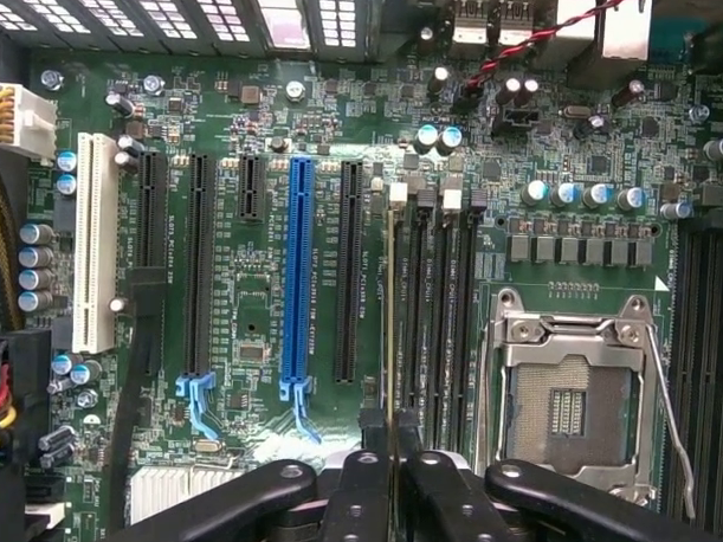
- What's the distance from my viewpoint to the empty silver CPU socket at (569, 400) in millimeters?
- The camera is 194 millimeters from the empty silver CPU socket at (569, 400).
- How do the point at (294, 475) and the point at (12, 326) compare, which is closer to the camera?
- Closer: the point at (294, 475)
- How far is the point at (508, 326) from me, looking through this camera in millimeters?
- About 190 millimeters.
- the depth at the point at (562, 289) in millimeters?
- Around 196 millimeters.
- In three-dimensional space, how far apart are the point at (294, 475) and the empty silver CPU socket at (569, 400) in millimeters?
- Close to 144 millimeters.
- What depth does the camera see the point at (573, 189) at in millimeters?
- Approximately 188 millimeters.
- How far away does the point at (68, 499) sit from the point where this was shot in millimeters?
- 196 millimeters.
